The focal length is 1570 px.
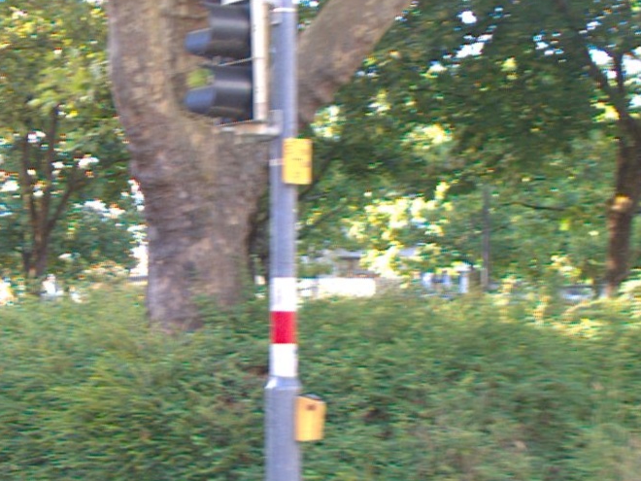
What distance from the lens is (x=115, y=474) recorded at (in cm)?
924

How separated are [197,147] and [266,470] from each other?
91.4 inches

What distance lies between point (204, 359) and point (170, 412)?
19.2 inches

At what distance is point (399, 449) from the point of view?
8.81m

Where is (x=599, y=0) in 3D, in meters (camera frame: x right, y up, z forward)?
(3.72, 3.06, 21.93)

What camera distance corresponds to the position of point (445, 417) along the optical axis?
923cm

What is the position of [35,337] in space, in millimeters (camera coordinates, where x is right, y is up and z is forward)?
(-2047, -665, 11128)

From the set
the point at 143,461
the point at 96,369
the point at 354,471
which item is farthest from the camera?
the point at 96,369

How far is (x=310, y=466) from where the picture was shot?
289 inches

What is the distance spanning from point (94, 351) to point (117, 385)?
0.44m

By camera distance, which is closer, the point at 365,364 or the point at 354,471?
the point at 354,471

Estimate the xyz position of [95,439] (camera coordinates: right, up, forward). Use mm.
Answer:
(-1361, -1151, 9426)

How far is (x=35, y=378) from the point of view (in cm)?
1008

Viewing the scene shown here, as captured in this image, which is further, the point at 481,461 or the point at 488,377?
the point at 488,377

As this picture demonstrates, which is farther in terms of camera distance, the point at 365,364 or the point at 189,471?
the point at 365,364

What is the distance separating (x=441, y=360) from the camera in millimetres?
9747

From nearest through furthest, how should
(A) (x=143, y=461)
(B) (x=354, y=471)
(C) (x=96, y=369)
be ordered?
(B) (x=354, y=471) → (A) (x=143, y=461) → (C) (x=96, y=369)

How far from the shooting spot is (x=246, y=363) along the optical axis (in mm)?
9653

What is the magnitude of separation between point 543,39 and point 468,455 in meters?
13.1

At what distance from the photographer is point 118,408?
30.3ft

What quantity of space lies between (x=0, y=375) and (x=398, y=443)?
324 cm

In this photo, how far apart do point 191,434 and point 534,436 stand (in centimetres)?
204

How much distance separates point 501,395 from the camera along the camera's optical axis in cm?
941
